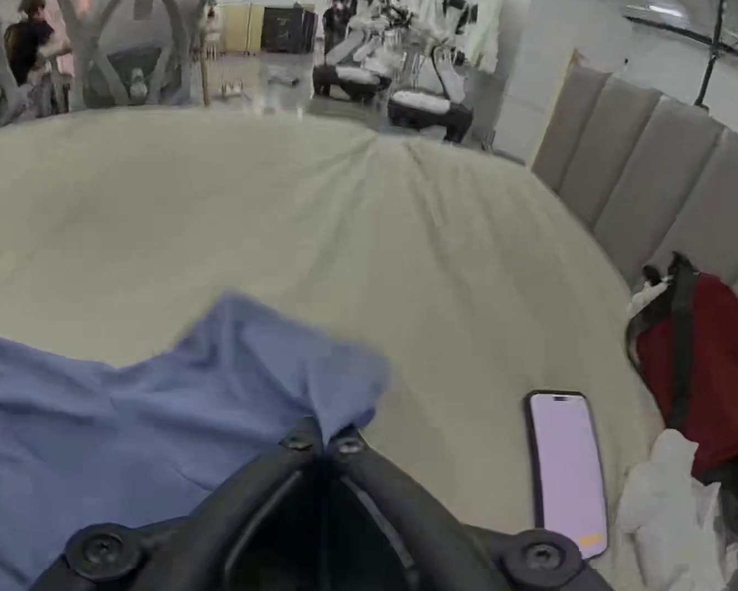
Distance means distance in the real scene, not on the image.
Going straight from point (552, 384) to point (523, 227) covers 12.0 in.
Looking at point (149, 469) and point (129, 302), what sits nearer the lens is point (149, 469).
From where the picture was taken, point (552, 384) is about 10.8 in away.
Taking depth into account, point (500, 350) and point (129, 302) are 13.9 in apart.
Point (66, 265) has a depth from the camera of 9.1 in.
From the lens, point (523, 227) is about 19.3 in away.
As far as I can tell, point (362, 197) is 17.1 in from the camera.
